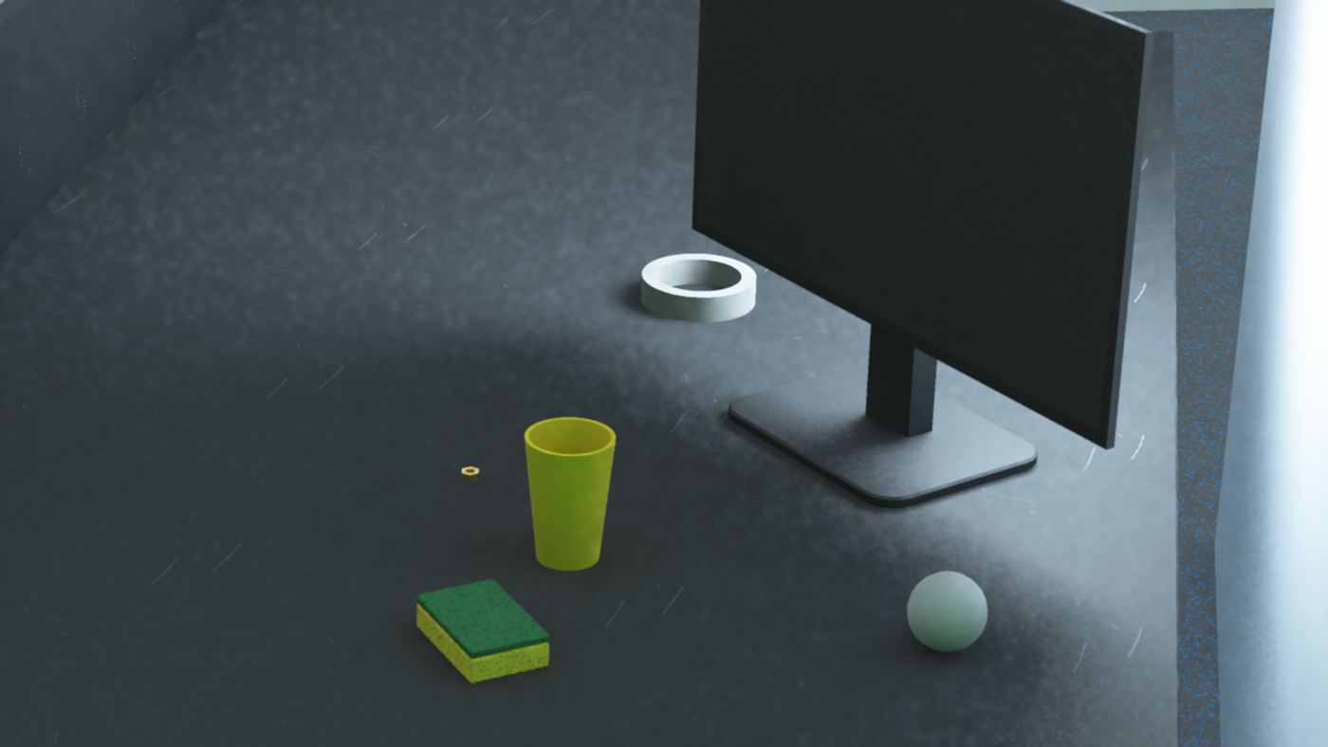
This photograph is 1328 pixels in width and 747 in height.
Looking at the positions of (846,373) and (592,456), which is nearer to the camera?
(592,456)

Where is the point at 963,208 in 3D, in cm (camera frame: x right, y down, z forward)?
(22.7, -12.6, 246.6)

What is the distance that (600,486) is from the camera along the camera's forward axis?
237.3 centimetres

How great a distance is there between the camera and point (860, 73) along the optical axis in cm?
253.4

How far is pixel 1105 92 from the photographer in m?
2.307

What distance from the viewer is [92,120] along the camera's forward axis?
316.2cm

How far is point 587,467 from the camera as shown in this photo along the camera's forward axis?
2355 mm

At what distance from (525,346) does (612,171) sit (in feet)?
1.441

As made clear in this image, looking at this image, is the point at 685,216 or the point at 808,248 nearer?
the point at 808,248

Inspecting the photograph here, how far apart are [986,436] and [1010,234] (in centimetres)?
23.9

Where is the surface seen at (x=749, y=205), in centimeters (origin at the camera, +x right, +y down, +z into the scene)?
(7.1, -14.0, 269.5)

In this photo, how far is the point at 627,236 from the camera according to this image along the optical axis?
9.880ft

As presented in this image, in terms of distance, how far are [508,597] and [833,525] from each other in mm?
301

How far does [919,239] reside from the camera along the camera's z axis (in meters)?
2.518

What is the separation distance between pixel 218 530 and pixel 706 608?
0.379 m

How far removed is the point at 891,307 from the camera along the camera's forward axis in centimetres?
256.7

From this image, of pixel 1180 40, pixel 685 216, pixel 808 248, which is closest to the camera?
pixel 808 248
